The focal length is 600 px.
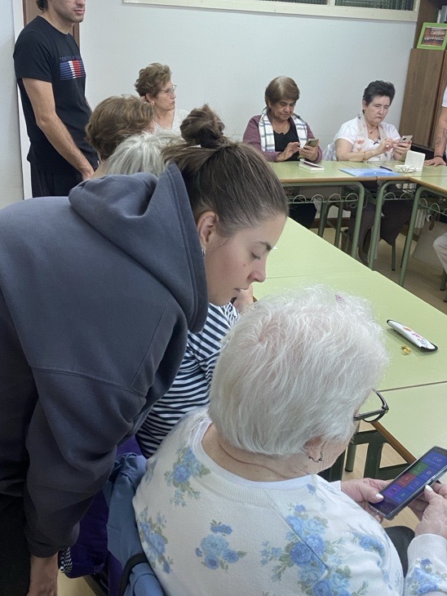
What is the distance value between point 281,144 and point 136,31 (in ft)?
4.77

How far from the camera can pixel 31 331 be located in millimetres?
733

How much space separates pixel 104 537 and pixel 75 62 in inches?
98.4

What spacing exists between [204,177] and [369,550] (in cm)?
62

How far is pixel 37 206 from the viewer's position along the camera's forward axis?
2.71 feet

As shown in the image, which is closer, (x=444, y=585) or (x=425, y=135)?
(x=444, y=585)

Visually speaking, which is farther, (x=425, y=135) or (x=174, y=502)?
(x=425, y=135)

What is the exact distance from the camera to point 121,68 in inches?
181

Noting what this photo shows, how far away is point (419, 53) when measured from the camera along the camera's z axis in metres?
5.07

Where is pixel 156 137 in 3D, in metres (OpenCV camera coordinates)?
(-0.18, -0.42, 1.56)

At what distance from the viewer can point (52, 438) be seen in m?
0.79

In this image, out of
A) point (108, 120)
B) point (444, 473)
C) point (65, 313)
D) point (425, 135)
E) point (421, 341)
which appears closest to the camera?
point (65, 313)

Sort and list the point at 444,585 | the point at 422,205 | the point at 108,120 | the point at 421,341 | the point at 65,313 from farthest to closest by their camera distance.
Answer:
1. the point at 422,205
2. the point at 108,120
3. the point at 421,341
4. the point at 444,585
5. the point at 65,313

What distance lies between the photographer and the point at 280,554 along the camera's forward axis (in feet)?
2.37

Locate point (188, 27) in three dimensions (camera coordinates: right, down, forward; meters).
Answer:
(-0.27, -2.08, 4.60)

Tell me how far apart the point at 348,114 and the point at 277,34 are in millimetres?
957

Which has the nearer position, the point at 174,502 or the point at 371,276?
the point at 174,502

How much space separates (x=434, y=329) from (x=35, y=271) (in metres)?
1.38

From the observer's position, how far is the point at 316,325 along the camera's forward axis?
0.83 metres

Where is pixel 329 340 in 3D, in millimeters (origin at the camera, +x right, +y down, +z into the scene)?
(142, 57, 810)

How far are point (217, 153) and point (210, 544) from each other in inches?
24.6

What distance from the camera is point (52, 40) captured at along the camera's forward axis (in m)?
2.94

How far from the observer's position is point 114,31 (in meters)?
4.48
